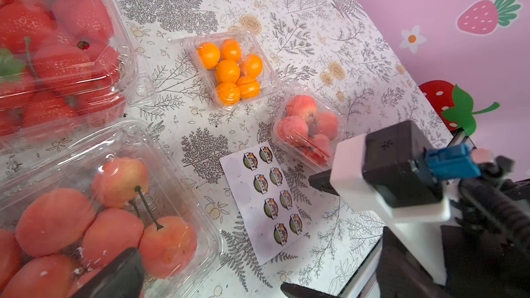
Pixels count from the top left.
The side-to-side move that centers the gripper on the strawberry box at pixel (32,70) is one hundred seventy-six millimetres left.
